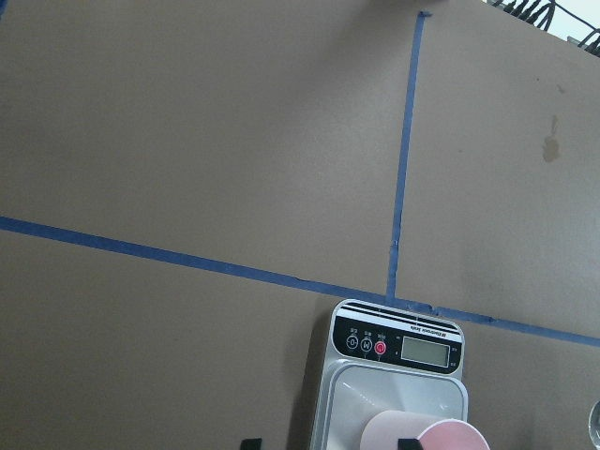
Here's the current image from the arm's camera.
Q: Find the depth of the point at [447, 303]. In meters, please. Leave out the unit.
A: 0.464
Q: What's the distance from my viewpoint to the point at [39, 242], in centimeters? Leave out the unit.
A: 34.0
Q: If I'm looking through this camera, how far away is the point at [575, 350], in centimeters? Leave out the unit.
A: 51.6
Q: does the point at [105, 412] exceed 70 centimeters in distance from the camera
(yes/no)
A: no
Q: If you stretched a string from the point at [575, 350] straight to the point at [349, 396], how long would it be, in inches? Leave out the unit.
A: 12.4
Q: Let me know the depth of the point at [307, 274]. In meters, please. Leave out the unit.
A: 0.414
